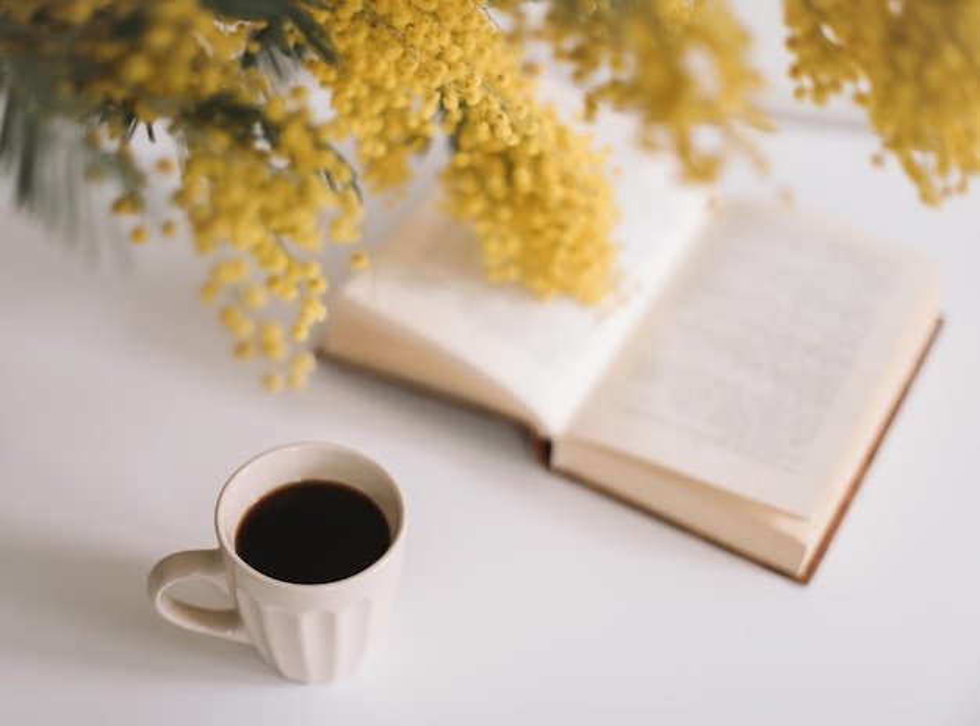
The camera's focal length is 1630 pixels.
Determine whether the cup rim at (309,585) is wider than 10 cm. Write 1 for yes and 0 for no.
0

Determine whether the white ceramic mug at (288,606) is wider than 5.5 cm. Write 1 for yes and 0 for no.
1

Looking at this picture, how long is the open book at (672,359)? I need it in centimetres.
28.8 cm

